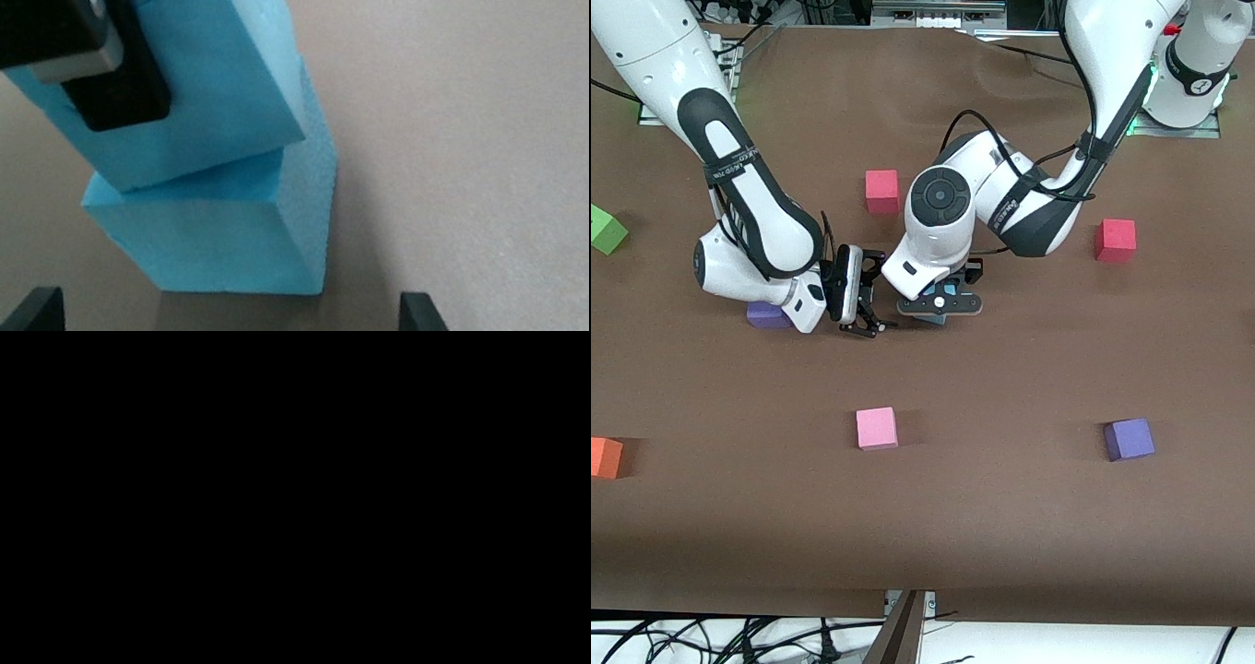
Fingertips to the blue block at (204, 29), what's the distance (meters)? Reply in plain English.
About 0.084 m straight-line.
